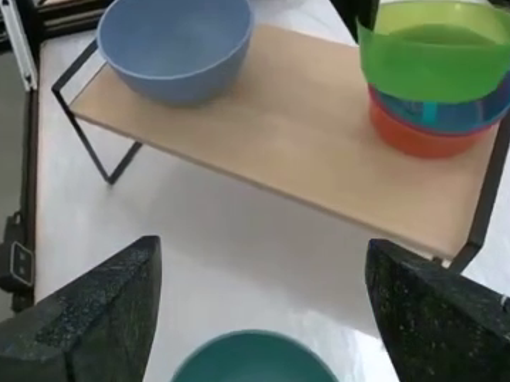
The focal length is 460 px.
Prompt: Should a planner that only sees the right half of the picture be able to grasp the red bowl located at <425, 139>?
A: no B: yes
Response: B

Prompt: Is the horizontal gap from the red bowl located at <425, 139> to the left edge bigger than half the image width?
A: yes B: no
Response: A

